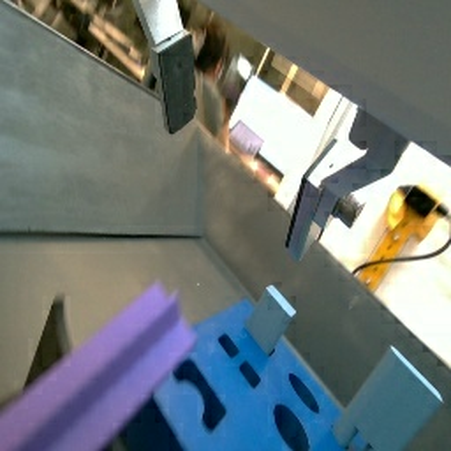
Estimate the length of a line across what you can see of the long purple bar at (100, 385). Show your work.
Physical size ≈ 4.4 cm
Edges: (71, 354), (130, 417)
Size in pixels = √((130 − 71)² + (417 − 354)²) = 86 px
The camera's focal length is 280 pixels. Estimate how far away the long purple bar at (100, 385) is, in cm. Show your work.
Distance from the camera = focal length × physical size ÷ size in pixels = 280 × 4.4 ÷ 86 = 14.3 cm
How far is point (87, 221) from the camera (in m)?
0.377
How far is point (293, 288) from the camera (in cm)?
53.6
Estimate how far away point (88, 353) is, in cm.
15.3
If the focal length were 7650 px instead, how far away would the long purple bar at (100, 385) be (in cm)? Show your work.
Distance from the camera = focal length × physical size ÷ size in pixels = 7650 × 4.4 ÷ 86 = 391.4 cm
